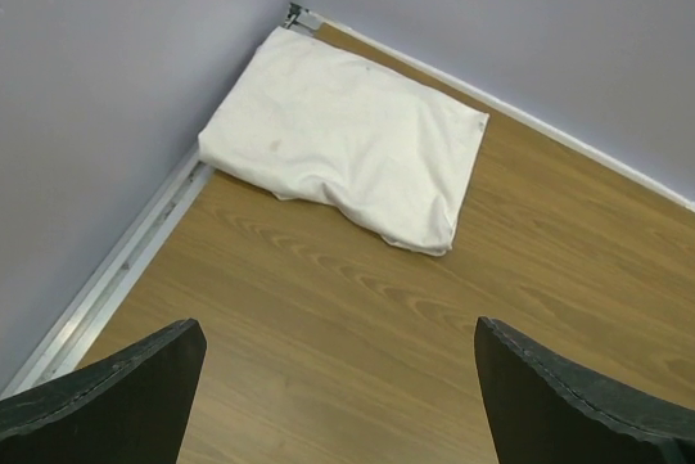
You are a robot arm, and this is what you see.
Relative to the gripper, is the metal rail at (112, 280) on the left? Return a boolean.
True
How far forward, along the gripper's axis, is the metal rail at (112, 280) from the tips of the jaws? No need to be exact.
22 cm.
